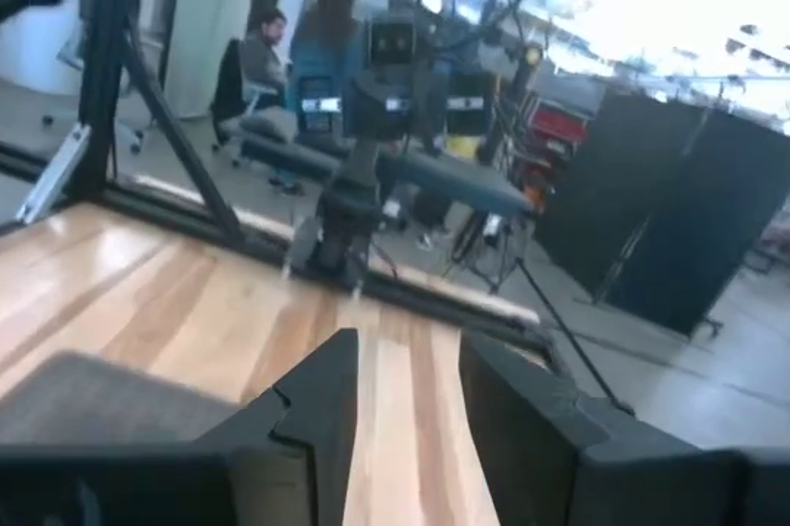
Prompt: Robot, how far forward along the gripper's pointing direction is the box lid @ [87, 402] from your fingertips?
Response: Around 0.148 m

Prompt: Does the hand have to go higher or lower in its camera image to point at the box lid @ [87, 402]?
Response: Down

Prompt: what's the side-to-side gap from the fingers to the box lid @ [87, 402]
Response: Left: 0.182 m

